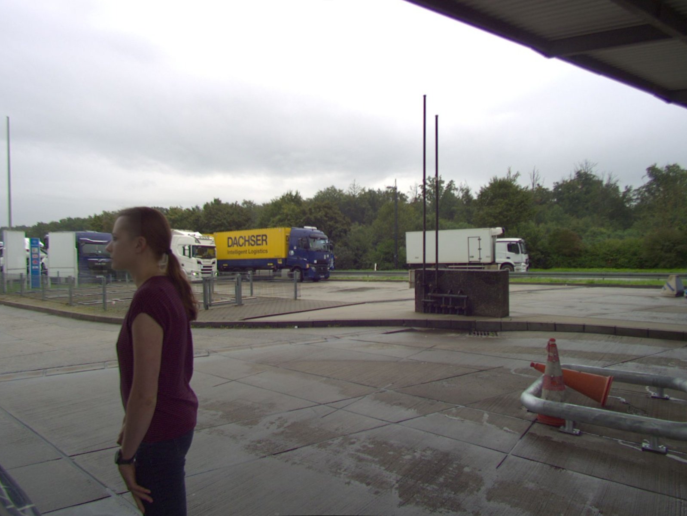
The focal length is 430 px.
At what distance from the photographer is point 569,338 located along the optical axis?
26.0 feet

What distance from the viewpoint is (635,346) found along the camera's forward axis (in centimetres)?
717

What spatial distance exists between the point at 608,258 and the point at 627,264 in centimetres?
156

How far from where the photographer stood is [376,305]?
13.1 m

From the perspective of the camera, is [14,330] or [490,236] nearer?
[14,330]

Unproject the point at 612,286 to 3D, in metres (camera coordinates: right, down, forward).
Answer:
(13.81, 1.43, 22.48)

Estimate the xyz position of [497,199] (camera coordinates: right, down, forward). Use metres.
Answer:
(15.90, -5.89, 44.75)

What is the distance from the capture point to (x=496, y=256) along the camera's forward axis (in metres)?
35.6

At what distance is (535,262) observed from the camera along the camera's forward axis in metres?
42.0

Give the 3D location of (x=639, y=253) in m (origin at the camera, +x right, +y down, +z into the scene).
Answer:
(25.96, -0.40, 38.40)

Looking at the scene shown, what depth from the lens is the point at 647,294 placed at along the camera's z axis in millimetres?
17421

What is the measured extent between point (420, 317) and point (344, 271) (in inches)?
1608

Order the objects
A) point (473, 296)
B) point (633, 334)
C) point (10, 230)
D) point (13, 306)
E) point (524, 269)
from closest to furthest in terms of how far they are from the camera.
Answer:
1. point (633, 334)
2. point (473, 296)
3. point (13, 306)
4. point (10, 230)
5. point (524, 269)

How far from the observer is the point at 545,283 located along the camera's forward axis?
2441cm

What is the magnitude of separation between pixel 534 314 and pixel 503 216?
1351 inches

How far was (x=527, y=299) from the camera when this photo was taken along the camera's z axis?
638 inches

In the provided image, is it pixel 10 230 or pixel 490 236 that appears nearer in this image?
pixel 10 230

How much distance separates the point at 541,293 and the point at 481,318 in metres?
10.9

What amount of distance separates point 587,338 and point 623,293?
12.4m

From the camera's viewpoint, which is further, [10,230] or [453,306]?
[10,230]

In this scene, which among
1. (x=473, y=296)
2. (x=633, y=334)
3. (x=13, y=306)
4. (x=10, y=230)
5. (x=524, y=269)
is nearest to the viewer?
(x=633, y=334)

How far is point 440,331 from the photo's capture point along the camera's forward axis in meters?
9.36

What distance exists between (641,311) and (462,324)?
249 inches
